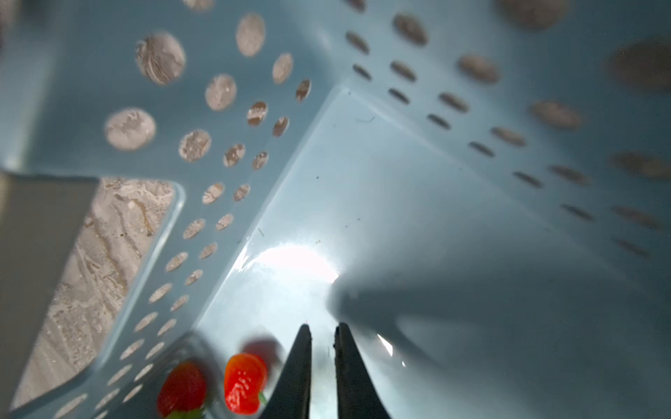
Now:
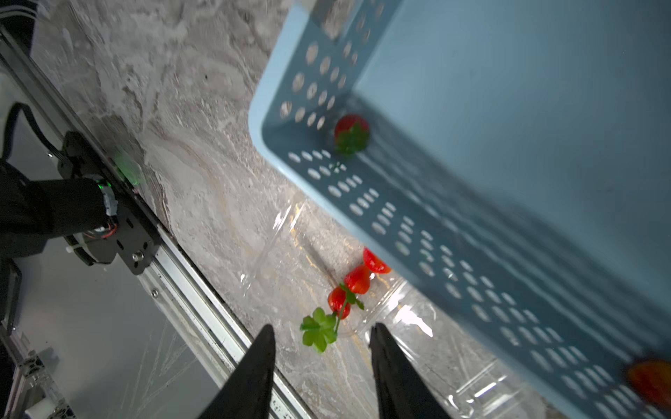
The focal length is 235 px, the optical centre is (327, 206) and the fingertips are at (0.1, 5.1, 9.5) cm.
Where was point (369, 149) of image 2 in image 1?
[213, 406]
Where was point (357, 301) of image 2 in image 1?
out of view
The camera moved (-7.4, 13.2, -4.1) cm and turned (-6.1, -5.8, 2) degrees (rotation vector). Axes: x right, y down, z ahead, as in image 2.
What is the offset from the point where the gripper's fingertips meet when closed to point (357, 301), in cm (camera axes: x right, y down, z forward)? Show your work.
In image 1: out of view, so can't triangulate
Estimated depth ~ 19.9 cm
Right of the camera ~ 2.6 cm
Down from the camera ~ 7.5 cm
From the fingertips = (right, down, depth) - fingertips = (2.6, 7.5, 19.9) - (0.1, 5.1, 9.5) = (2.5, 2.4, 10.4) cm
Between the fingers? no
